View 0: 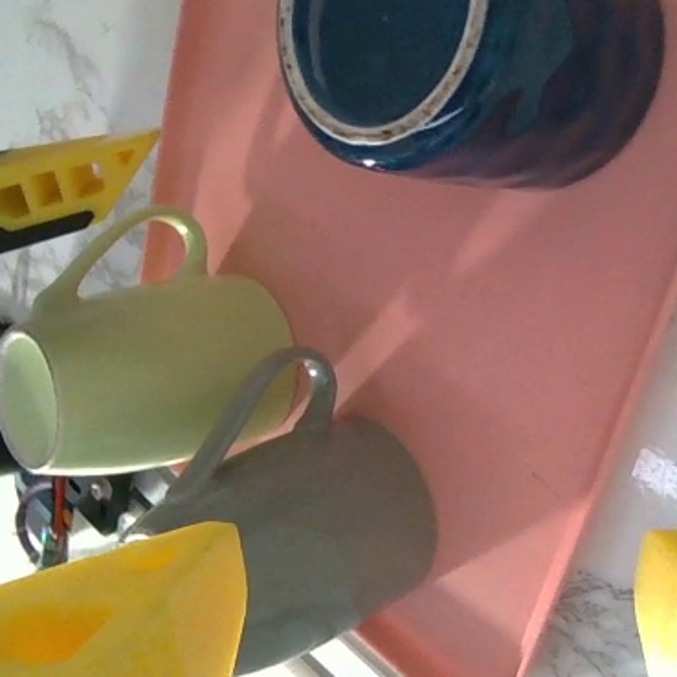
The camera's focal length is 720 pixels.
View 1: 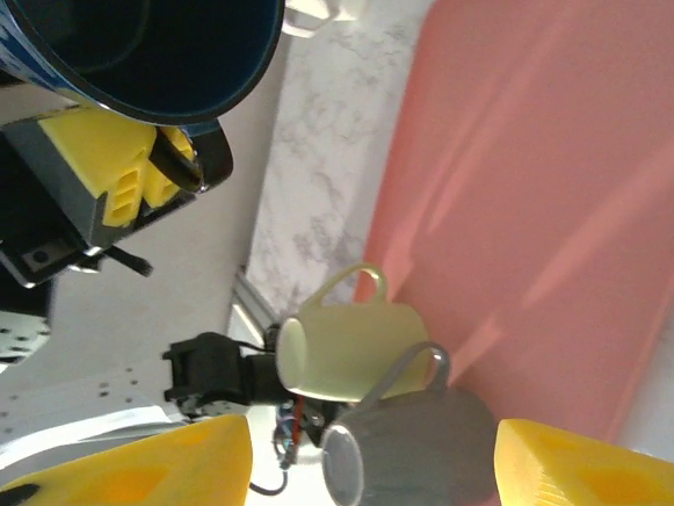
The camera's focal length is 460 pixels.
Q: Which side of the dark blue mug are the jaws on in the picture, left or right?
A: right
